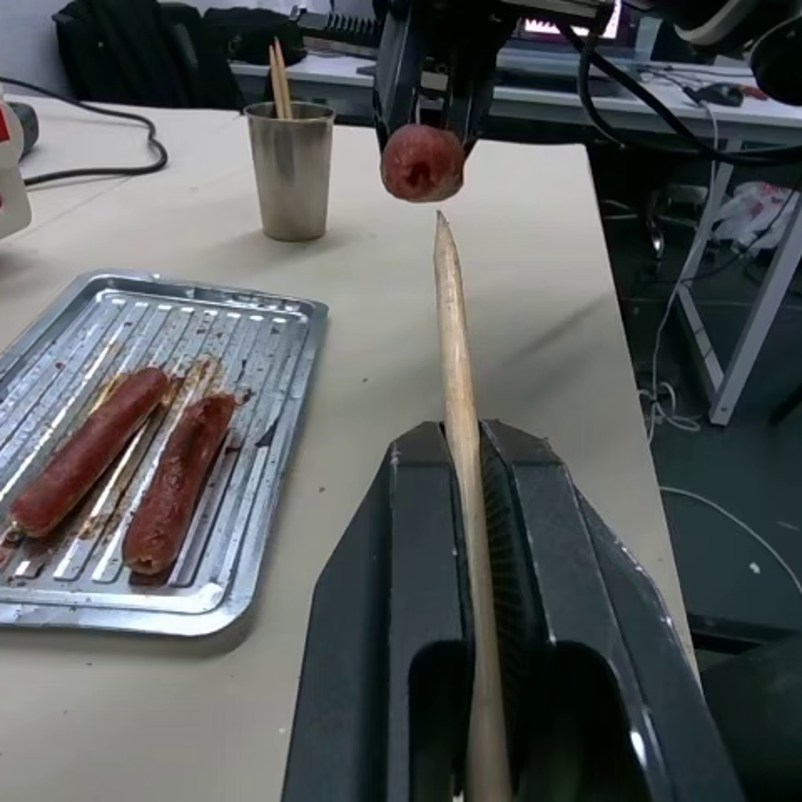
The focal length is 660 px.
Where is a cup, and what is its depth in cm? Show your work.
Location: (291, 166)
Endpoints: (289, 121), (289, 241)
Span in pixels = 241 − 121 = 120 px
Physical span ≈ 8.1 cm
Distance = focal length × physical span / span in pixels = 660 × 8.1 / 120 = 44.5 cm
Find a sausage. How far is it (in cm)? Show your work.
Location: (423, 162)
Endpoints: (381, 163), (463, 163)
Span in pixels = 463 − 381 = 82 px
Physical span ≈ 2.9 cm
Distance = focal length × physical span / span in pixels = 660 × 2.9 / 82 = 23.3 cm
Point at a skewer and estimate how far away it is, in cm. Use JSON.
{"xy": [455, 416], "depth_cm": 10.0}
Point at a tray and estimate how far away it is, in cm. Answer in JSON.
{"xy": [79, 614], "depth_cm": 19.4}
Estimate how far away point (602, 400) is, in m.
0.32
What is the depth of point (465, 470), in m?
0.09
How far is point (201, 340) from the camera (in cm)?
33.6
